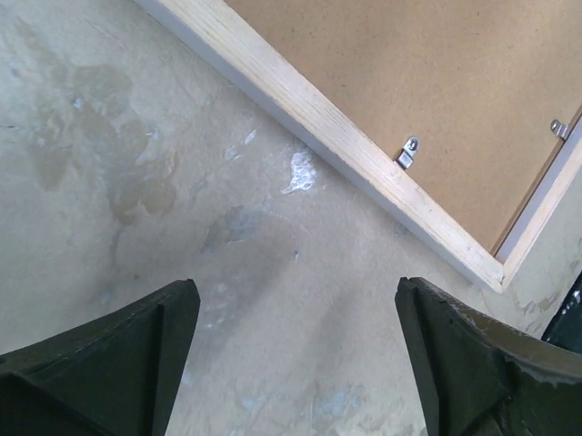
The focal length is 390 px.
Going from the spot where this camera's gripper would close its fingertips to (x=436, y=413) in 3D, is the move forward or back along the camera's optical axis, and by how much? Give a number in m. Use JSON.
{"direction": "back", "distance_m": 0.037}

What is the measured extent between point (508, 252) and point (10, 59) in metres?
0.246

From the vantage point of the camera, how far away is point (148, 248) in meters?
0.160

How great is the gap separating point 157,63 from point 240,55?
0.105 feet

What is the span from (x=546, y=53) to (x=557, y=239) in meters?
0.134

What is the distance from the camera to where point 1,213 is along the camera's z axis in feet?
0.455

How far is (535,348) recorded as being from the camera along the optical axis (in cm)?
7.7

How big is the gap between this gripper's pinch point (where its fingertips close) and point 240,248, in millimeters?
39

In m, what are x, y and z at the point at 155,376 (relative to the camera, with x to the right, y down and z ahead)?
(-0.039, 0.046, 0.114)

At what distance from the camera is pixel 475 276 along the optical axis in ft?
0.697

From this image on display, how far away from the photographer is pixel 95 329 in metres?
0.097

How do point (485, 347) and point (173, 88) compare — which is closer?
point (485, 347)

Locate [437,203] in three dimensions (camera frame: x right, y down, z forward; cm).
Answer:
(7.8, -0.8, 20.2)

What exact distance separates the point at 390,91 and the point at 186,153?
94 mm

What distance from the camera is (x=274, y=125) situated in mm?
169

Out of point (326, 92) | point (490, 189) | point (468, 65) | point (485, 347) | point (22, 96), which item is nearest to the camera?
point (485, 347)

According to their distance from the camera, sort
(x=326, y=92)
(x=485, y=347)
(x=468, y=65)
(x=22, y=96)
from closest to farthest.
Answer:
(x=485, y=347), (x=22, y=96), (x=326, y=92), (x=468, y=65)

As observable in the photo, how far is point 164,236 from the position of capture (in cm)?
16.1

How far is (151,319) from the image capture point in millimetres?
112

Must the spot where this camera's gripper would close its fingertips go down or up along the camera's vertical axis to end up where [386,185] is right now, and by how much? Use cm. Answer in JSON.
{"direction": "up", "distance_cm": 4.1}

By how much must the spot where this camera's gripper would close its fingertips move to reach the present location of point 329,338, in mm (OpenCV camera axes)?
(17, 38, 58)

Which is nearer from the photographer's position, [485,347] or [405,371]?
[485,347]

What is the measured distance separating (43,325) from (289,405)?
0.122 metres

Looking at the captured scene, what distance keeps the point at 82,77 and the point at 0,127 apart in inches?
1.18

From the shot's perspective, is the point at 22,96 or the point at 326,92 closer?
the point at 22,96

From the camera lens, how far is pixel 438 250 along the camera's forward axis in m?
0.206

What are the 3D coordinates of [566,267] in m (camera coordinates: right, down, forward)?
(0.210, 0.038, 0.280)
